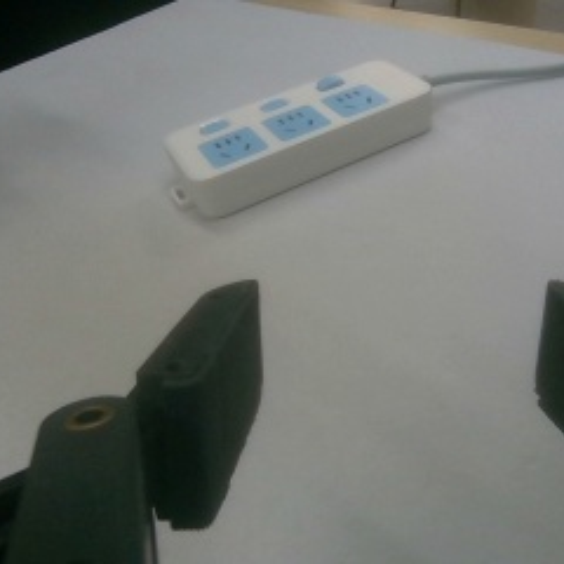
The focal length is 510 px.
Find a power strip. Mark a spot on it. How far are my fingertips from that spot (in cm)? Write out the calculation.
Where the fingertips would meet: at (396, 321), depth ≈ 11.2 cm
Power strip: at (254, 151), depth ≈ 29.0 cm
Ahead = object depth - fingertip depth = 29.0 - 11.2 = 17.8 cm
Right of the fingertips ≈ -6.6 cm
Down from the fingertips ≈ -8.3 cm
Total distance = √(ahead² + right² + down²) = √(17.8² + (-6.6)² + (-8.3)²) = 20.7 cm
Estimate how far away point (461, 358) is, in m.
0.215
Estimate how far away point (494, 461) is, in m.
0.183
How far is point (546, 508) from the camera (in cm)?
17.0
